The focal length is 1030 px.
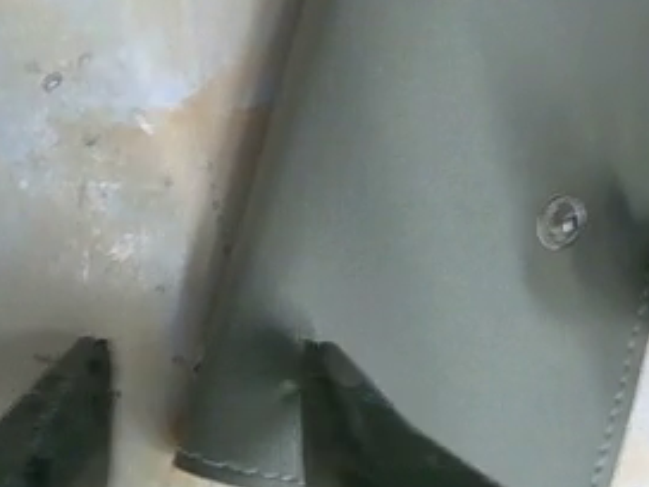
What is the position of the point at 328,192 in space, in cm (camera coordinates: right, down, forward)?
(0.0, -0.8, 15.4)

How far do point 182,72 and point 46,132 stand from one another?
0.076 feet

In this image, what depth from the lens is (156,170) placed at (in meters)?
0.15

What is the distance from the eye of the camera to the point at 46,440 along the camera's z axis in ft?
0.33

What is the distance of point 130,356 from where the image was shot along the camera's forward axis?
15.4 cm

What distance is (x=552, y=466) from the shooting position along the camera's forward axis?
0.17 meters

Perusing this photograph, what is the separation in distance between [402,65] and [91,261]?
0.178ft

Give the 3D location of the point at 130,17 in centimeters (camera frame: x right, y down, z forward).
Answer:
(-2.9, -3.3, 14.8)

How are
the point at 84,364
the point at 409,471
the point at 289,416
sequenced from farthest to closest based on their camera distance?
1. the point at 289,416
2. the point at 84,364
3. the point at 409,471

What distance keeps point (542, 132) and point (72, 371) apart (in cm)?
8.1

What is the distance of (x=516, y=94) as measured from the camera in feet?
0.53

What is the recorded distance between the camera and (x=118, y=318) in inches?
6.00

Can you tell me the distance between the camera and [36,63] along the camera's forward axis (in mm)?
141

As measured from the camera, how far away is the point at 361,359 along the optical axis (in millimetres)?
159

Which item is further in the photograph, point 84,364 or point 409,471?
point 84,364

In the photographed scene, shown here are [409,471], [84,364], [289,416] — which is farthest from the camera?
[289,416]

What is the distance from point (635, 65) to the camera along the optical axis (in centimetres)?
17.0

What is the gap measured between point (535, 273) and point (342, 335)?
33mm

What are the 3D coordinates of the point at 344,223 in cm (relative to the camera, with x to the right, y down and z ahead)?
(0.2, -0.3, 15.5)

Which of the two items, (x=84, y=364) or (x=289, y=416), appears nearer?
(x=84, y=364)

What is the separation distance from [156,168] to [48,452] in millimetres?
64

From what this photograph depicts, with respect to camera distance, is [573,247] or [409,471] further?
[573,247]

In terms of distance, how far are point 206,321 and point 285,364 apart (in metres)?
0.01
